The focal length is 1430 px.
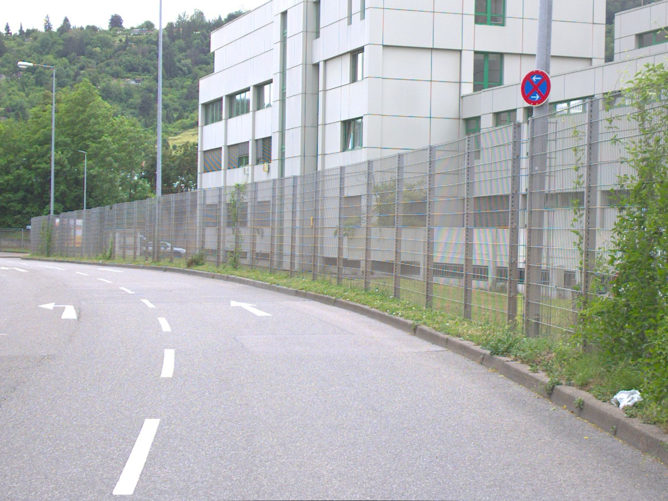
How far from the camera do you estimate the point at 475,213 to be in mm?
19368

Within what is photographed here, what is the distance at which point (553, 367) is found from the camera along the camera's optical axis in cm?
1354

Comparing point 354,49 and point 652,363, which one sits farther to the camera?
point 354,49

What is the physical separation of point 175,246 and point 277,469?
145 feet

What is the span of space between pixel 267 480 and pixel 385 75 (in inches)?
2531

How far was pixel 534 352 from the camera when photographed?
14.2 m

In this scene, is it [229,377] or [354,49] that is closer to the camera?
[229,377]

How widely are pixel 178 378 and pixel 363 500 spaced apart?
21.4 ft

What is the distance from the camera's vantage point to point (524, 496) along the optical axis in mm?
8189

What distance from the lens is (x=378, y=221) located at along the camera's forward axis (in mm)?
26473

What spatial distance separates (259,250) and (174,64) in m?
15.7

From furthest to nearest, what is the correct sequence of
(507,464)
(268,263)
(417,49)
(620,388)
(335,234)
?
(417,49) → (268,263) → (335,234) → (620,388) → (507,464)

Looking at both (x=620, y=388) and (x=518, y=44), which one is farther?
(x=518, y=44)

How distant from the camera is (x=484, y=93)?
73.7m

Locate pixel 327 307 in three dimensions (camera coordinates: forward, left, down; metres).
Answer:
(26.96, 0.13, 1.06)

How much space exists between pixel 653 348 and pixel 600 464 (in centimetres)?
253

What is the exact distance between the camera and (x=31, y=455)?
9598 millimetres

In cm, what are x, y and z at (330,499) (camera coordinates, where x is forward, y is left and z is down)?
(799, 2, 138)

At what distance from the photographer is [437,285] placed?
70.7 feet

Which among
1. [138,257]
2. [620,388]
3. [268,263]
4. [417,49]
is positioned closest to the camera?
[620,388]

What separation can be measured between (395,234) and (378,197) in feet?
5.14

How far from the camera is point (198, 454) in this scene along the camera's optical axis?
31.3ft

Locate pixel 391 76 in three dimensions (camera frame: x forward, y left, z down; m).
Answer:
(72.03, -2.89, -8.71)
